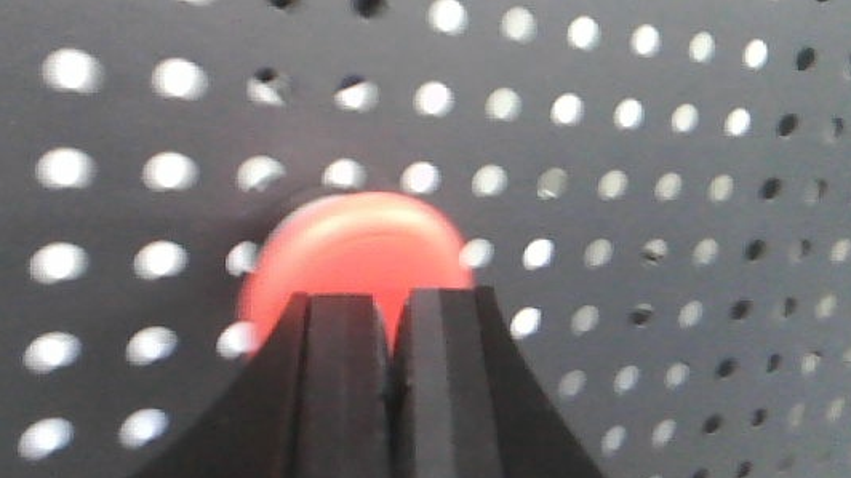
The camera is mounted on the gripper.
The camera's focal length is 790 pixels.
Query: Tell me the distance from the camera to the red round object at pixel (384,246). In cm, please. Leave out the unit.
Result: 13.2
